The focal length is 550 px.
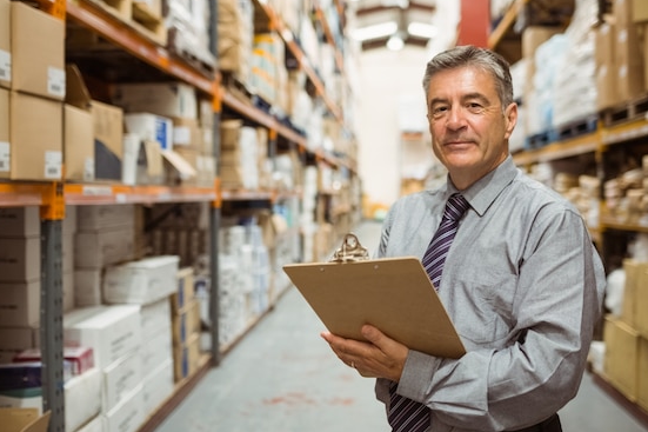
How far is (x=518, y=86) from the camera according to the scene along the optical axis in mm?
5290

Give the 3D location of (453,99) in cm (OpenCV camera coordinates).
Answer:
(32, -29, 135)

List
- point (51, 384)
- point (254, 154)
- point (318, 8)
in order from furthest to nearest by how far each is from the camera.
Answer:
1. point (318, 8)
2. point (254, 154)
3. point (51, 384)

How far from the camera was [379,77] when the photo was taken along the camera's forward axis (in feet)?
62.1

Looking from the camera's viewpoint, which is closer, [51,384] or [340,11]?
[51,384]

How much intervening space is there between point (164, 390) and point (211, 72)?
205 centimetres

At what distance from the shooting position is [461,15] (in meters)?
6.68

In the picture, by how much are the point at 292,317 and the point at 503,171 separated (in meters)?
4.39

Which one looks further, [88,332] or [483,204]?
[88,332]

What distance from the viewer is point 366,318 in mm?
1228

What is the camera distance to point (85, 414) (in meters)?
2.24

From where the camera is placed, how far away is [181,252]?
412cm

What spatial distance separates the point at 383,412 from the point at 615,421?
4.10 ft

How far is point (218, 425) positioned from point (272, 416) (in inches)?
11.8

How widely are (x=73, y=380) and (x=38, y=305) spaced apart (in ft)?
1.40

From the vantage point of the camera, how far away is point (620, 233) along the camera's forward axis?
4.00 m

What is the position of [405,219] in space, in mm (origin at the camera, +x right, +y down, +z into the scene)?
(233, 10, 1573)

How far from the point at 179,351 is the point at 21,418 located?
150cm

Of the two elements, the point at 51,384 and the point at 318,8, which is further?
the point at 318,8

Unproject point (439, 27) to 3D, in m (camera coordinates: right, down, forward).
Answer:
(1.97, -3.22, 9.33)

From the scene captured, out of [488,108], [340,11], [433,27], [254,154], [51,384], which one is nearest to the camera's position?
[488,108]

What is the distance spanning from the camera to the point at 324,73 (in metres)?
8.73

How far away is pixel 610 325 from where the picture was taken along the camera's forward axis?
3354 mm
